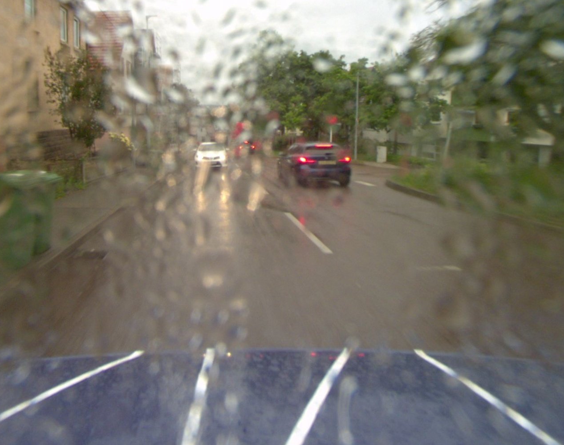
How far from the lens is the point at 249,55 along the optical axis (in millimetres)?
42612

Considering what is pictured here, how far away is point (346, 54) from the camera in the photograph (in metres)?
45.4

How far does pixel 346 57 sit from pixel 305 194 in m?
38.8

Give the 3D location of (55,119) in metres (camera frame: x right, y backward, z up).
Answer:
(-8.70, -13.95, 3.82)

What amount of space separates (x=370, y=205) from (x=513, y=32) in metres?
4.74

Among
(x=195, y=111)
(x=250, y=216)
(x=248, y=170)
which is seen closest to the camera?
(x=250, y=216)

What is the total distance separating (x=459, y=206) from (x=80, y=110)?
1169cm

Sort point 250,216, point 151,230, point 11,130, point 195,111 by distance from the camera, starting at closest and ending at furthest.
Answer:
point 151,230
point 250,216
point 11,130
point 195,111

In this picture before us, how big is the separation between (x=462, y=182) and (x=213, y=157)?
482 inches

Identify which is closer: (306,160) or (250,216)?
(250,216)

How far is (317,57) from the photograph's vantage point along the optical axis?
43645mm

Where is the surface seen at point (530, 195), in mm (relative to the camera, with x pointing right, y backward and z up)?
(4653, -8763, 613)

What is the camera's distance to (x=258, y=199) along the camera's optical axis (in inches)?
426

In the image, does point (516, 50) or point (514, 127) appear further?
point (514, 127)

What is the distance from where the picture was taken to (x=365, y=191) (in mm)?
12386

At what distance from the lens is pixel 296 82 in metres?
43.9

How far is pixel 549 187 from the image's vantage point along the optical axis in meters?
10.4

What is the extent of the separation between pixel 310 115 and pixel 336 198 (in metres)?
33.0

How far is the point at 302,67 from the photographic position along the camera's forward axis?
1732 inches

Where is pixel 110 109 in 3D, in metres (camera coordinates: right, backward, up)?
(-6.03, -12.98, 3.88)

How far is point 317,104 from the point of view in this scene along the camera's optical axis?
137ft

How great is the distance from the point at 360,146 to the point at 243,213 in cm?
2903

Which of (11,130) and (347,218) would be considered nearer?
(347,218)
